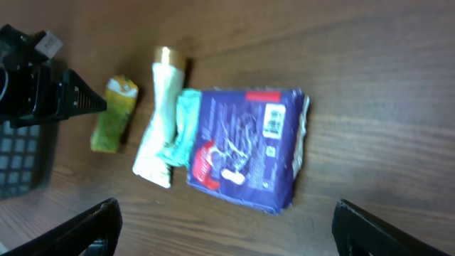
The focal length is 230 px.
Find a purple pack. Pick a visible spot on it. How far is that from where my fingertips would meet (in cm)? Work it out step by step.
Where the fingertips would meet: at (224, 211), depth ≈ 9.5 cm
Purple pack: at (247, 156), depth ≈ 24.5 cm
Forward = object depth - fingertip depth = 24.5 - 9.5 = 15.0 cm
Right of the fingertips ≈ 2.3 cm
Down from the fingertips ≈ -0.4 cm
Straight-line distance = sqrt(forward^2 + right^2 + down^2) = sqrt(15.0^2 + 2.3^2 + (-0.4)^2) = 15.2 cm
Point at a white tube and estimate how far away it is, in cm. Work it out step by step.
Location: (151, 168)
Edge pixels: (151, 180), (168, 48)
Span in pixels = sqrt((168 - 151)^2 + (180 - 48)^2) = 133 px
Physical span ≈ 21.1 cm
Distance from the camera = focal length * physical span / span in pixels = 230 * 21.1 / 133 = 36.5 cm
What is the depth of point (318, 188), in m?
0.26
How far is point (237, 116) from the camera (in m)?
0.26
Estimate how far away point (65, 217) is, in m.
0.51
